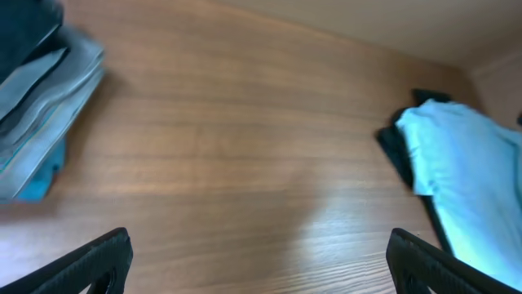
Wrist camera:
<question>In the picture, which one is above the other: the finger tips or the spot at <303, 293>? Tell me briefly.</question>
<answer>The finger tips appear above the spot at <303, 293> in the picture.</answer>
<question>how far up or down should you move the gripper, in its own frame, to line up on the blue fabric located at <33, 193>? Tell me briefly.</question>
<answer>Go 3.8 in down.</answer>
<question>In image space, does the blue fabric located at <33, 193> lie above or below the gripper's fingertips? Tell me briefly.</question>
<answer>In the image, the blue fabric located at <33, 193> is above the gripper's fingertips.</answer>
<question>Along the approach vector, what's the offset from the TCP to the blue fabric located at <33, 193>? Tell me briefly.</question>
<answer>That'd be 6.3 in.</answer>
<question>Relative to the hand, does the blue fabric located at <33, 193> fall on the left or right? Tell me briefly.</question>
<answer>Left, I think.</answer>
